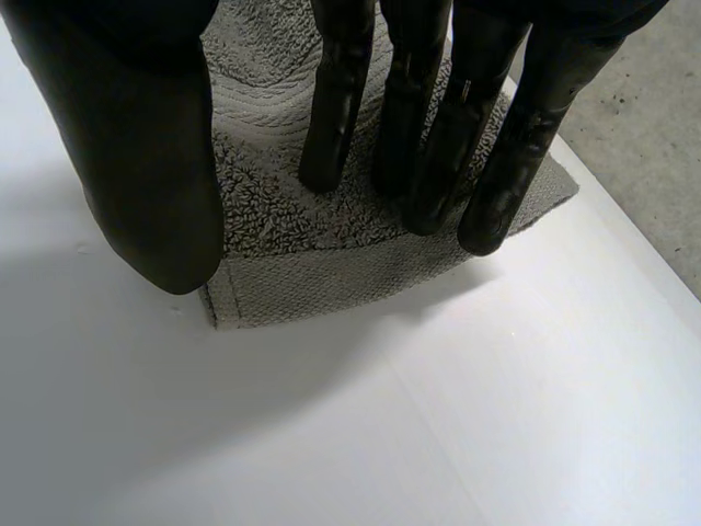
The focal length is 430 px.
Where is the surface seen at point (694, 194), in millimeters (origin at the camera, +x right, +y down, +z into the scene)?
(409, -76, 501)

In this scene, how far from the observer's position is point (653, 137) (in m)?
0.52

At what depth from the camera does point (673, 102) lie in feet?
1.64

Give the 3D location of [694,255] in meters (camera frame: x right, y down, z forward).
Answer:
(0.417, -0.004, 0.512)

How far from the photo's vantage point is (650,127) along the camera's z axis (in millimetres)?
517

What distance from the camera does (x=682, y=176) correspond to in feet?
1.66

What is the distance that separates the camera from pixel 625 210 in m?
0.55

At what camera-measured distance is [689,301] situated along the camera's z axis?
0.47m

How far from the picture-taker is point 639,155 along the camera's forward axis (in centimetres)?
52.9

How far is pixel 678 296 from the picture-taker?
45.0 cm

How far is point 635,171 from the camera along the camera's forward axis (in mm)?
534
